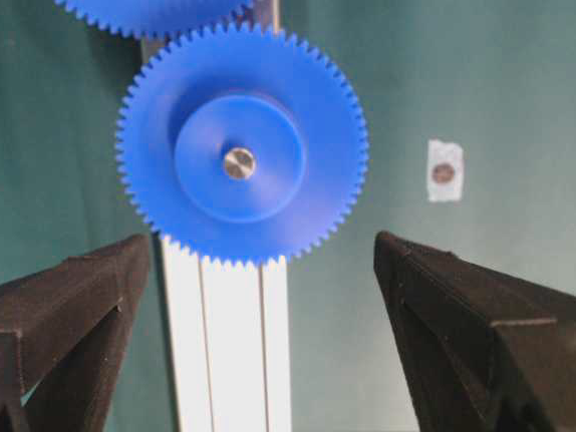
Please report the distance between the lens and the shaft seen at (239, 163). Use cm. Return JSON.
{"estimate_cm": 25}

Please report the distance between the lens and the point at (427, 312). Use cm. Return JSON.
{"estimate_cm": 12}

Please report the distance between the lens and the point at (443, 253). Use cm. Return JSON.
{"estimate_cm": 14}

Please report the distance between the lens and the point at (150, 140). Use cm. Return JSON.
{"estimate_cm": 25}

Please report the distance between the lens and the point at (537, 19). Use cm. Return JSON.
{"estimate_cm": 31}

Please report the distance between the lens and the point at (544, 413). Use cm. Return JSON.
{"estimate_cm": 8}

